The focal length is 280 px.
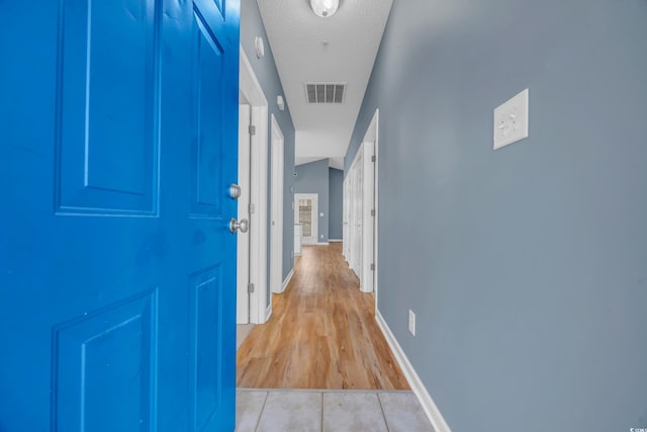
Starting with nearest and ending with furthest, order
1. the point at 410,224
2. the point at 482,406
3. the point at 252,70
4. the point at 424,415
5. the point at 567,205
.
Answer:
the point at 567,205, the point at 482,406, the point at 424,415, the point at 410,224, the point at 252,70

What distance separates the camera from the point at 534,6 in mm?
709

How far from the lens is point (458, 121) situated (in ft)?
3.66

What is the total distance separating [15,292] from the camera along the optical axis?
37 centimetres

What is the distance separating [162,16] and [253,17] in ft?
5.49

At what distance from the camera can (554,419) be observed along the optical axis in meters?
0.64

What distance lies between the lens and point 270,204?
2.71m

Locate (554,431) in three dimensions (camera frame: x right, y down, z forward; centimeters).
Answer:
(53, 49, 65)

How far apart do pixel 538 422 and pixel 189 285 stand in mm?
979

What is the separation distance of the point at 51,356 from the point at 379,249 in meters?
2.43

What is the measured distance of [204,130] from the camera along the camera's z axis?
0.91 metres

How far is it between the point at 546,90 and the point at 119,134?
3.14 feet

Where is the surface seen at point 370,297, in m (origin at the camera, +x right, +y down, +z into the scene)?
(0.57, 0.99, 3.39)

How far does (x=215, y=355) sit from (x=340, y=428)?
68 centimetres

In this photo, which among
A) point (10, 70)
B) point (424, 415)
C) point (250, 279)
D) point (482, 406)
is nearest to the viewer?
point (10, 70)

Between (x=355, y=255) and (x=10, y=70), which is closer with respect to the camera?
(x=10, y=70)

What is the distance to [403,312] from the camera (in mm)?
1807

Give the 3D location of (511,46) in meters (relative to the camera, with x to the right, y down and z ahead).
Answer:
(0.53, -0.48, 0.80)

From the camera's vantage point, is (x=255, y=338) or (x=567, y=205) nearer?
(x=567, y=205)

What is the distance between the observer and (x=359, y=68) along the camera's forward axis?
10.3 ft

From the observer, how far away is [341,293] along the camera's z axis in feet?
11.6

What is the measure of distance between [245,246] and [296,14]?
6.49 feet

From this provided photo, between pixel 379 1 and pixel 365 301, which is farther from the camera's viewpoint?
pixel 365 301
